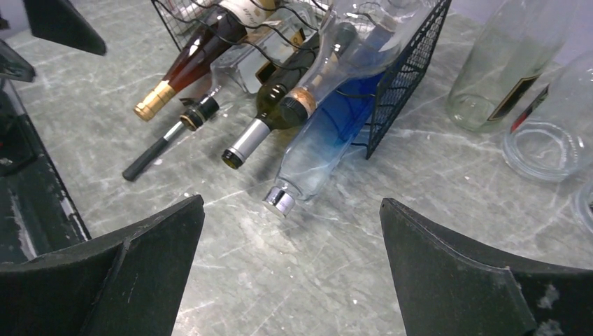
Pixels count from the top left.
Should I tell a person facing the camera to turn to their left from the black cap seen at (x=293, y=111) to find the black handle?
1: no 2: yes
Answer: 1
Told to pick the object farther right in the photo, which should the robot choose: the black handle or the black cap seen at (x=293, y=111)?
1: the black handle 2: the black cap
Answer: 2
Moving straight at a fixed speed, which of the black cap seen at (x=293, y=111) or the black handle would take the camera fewer seconds to touch?
1: the black handle 2: the black cap
Answer: 2
Is `depth(the black cap seen at (x=293, y=111)) - depth(the black handle)` positive or negative?
1: positive 2: negative
Answer: 2
